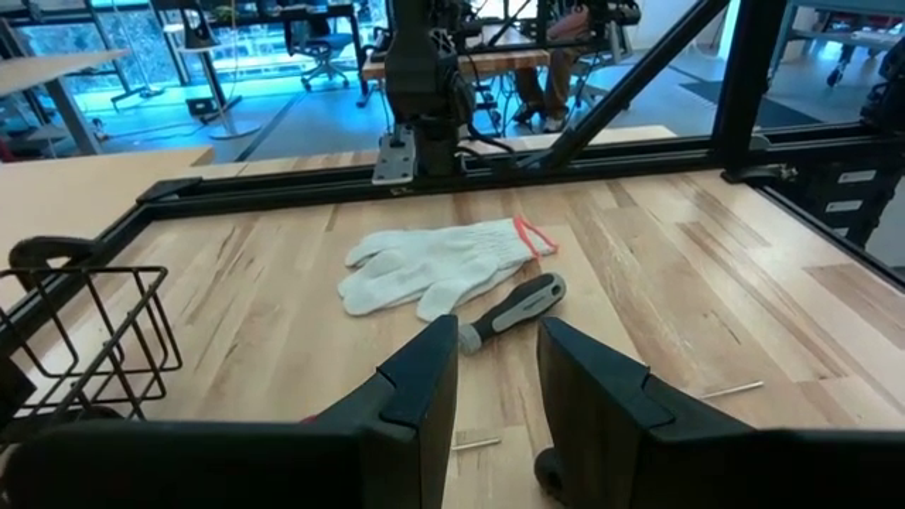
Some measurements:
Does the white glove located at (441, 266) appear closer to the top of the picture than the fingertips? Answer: yes
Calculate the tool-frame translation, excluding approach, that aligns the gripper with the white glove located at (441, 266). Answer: 2.5 cm left, 9.2 cm down
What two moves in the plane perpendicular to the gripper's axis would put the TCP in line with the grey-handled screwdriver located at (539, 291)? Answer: 5.3 cm right, 9.0 cm down
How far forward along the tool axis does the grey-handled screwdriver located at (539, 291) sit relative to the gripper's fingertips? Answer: 22.8 cm
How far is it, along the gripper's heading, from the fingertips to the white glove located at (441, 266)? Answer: 28.9 cm
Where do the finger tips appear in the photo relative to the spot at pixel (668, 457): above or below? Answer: above
